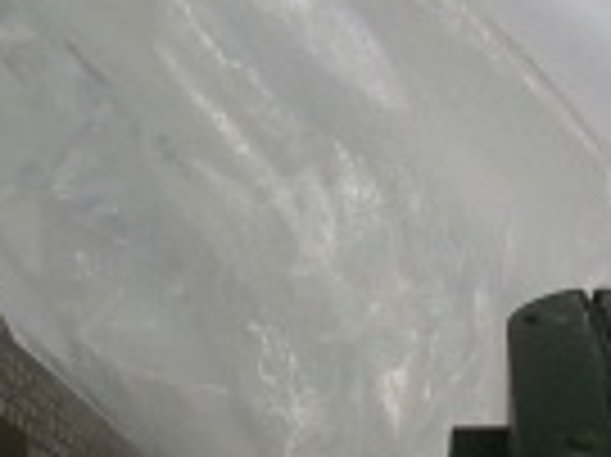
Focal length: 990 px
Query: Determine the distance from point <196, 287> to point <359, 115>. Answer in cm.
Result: About 4.0 centimeters.
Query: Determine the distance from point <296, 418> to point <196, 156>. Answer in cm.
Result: About 5.9 centimeters.
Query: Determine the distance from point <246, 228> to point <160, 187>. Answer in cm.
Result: About 2.0 centimeters.
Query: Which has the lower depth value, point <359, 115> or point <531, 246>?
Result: Point <531, 246> is the nearer one.
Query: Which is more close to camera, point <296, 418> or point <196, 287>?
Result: Point <296, 418>, by the look of it.
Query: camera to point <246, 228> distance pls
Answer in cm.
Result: Looks like 16.3 centimeters.
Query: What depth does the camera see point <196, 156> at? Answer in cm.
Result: 17.7 centimeters or so.
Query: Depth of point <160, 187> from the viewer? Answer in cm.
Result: Roughly 17.5 centimeters.
